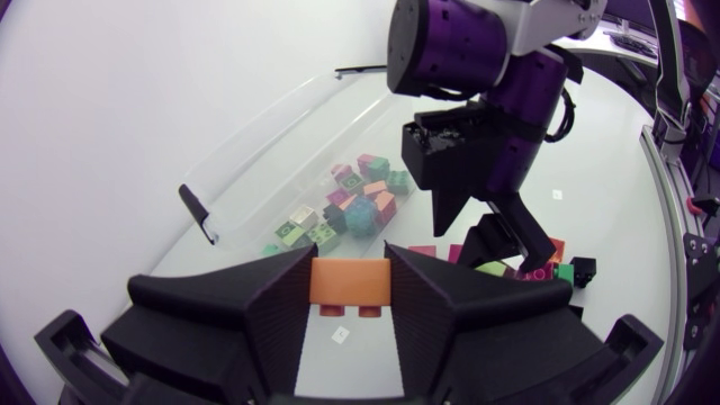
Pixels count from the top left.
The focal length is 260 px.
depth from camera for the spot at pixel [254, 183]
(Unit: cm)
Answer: 34.0
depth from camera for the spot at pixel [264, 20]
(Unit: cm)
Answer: 57.1
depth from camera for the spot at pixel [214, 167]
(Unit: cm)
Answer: 29.5
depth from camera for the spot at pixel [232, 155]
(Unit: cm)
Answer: 31.3
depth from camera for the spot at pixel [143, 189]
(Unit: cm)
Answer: 42.6
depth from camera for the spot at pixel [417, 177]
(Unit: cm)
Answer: 15.1
